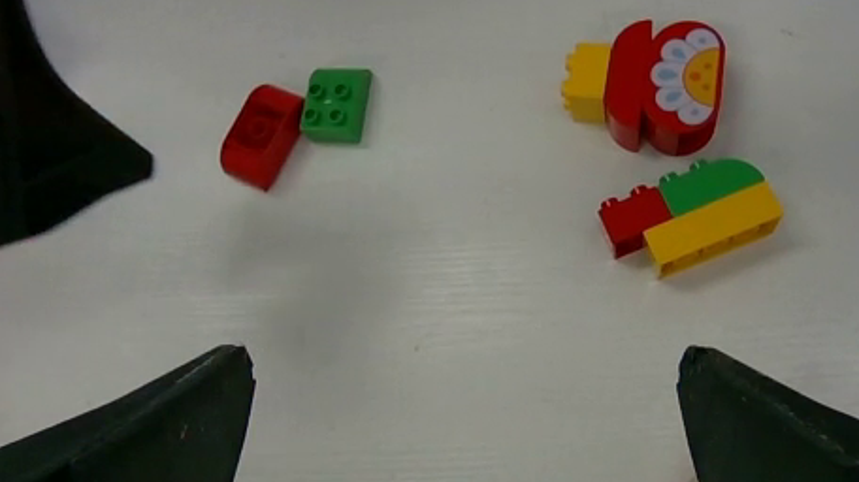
Scanning upward from the bottom edge of the image, which of the red lego located at x=264, y=134 or the yellow brick located at x=745, y=215 do you hit first?
Answer: the yellow brick
If the yellow brick located at x=745, y=215 drifted to the right in the image and the green brick located at x=340, y=93 didn't move, would the two get closer horizontally?
Answer: no
Swiping the green brick located at x=340, y=93 toward the gripper: right or left, from the camera's view?
Answer: right
Suppose the frame were flipped horizontally; would the red lego located at x=264, y=134 then be rightward of the yellow brick located at x=745, y=215?
Answer: yes
Does a leftward nudge carry the red lego located at x=264, y=134 away from the centre or toward the centre of the image?
Answer: away from the centre
If a horizontal line swept up the image from its bottom edge, which would it touch first, the green brick located at x=340, y=93 or the yellow brick located at x=745, y=215?
Answer: the yellow brick
